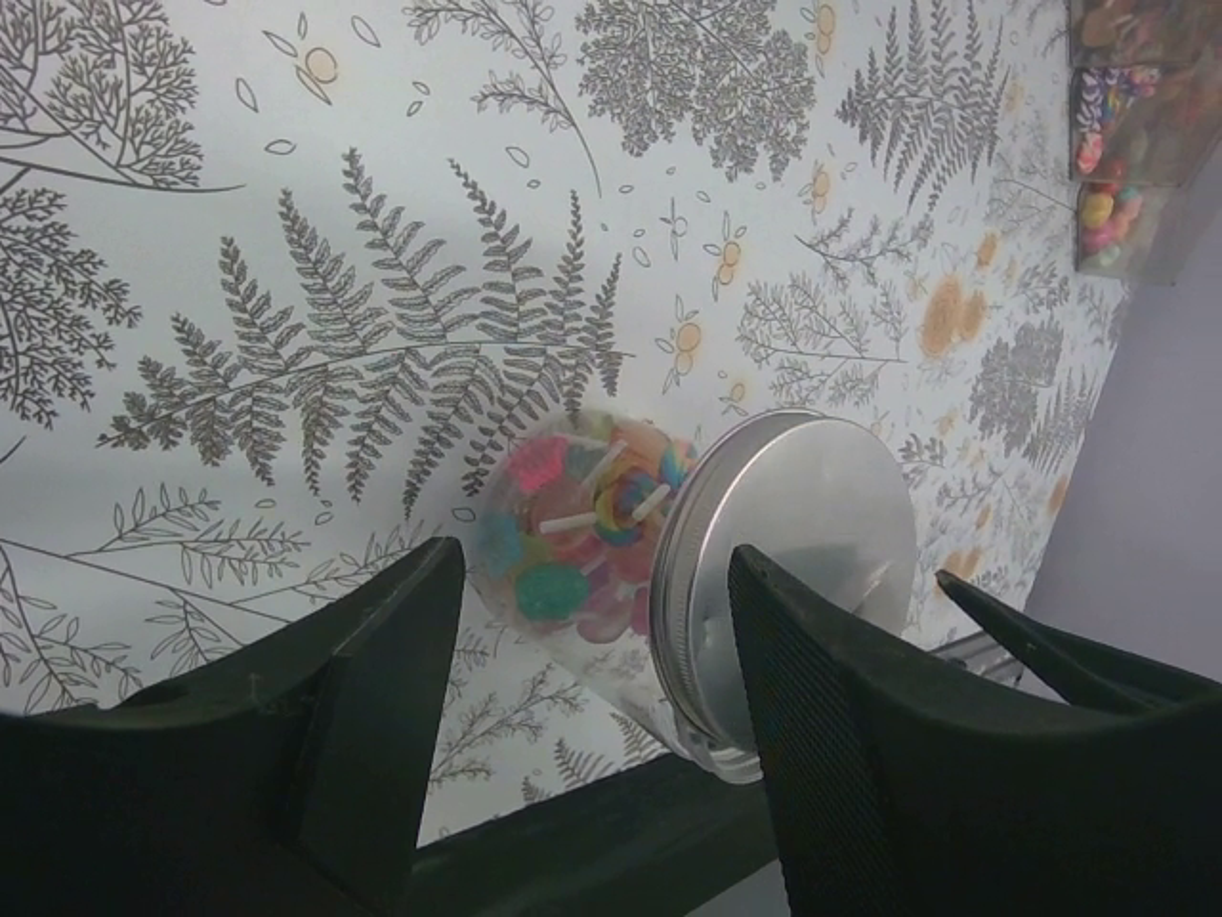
The vector from the green candy located at x=554, y=591 to the lid located at x=804, y=486 has a length of four inches.
In camera coordinates, the lid located at x=804, y=486 has a depth of seven inches.
Looking through the camera, the green candy located at x=554, y=591 is about nine inches away.
